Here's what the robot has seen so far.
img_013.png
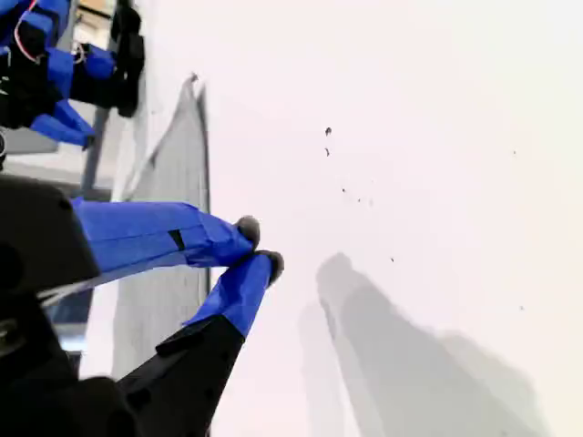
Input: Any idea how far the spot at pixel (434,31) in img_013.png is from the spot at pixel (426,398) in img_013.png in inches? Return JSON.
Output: {"value_in": 4.2}
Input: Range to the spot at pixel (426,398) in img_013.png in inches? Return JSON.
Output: {"value_in": 4.3}
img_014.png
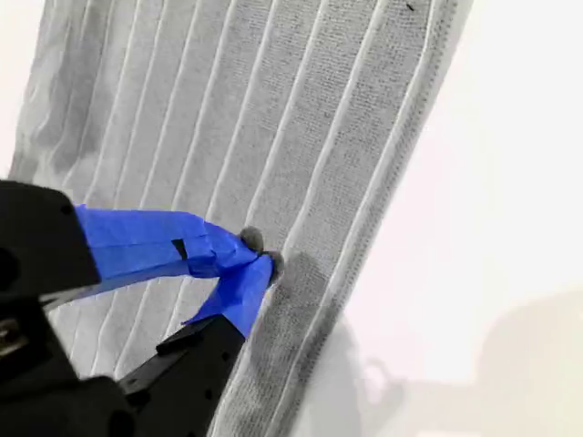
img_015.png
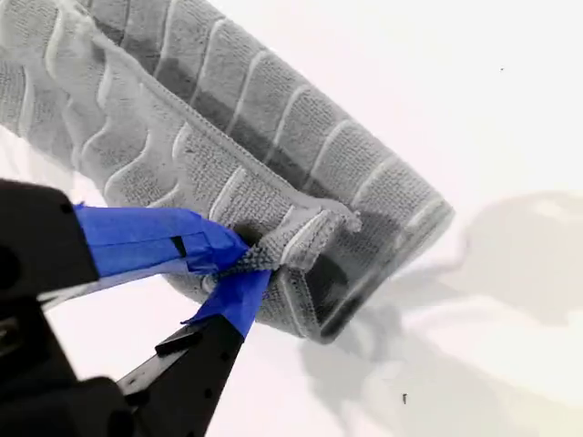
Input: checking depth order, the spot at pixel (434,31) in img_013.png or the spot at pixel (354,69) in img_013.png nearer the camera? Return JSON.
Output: {"value": "spot at pixel (434,31) in img_013.png"}
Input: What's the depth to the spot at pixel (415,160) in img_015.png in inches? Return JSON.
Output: {"value_in": 7.1}
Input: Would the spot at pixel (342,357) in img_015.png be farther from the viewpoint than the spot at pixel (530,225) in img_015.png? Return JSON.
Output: {"value": true}
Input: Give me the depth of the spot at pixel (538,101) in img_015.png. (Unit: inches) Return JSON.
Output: {"value_in": 6.3}
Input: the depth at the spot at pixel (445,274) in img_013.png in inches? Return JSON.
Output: {"value_in": 4.4}
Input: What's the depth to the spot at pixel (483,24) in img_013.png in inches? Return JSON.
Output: {"value_in": 4.4}
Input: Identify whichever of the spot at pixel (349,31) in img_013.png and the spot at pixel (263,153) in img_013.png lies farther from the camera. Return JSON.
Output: {"value": "spot at pixel (263,153) in img_013.png"}
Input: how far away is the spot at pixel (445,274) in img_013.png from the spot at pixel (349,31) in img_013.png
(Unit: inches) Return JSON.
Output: {"value_in": 4.1}
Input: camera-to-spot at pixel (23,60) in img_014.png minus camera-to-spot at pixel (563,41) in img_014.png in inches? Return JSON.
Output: {"value_in": 7.3}
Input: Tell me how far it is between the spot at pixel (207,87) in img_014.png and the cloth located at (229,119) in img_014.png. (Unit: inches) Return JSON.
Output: {"value_in": 0.9}
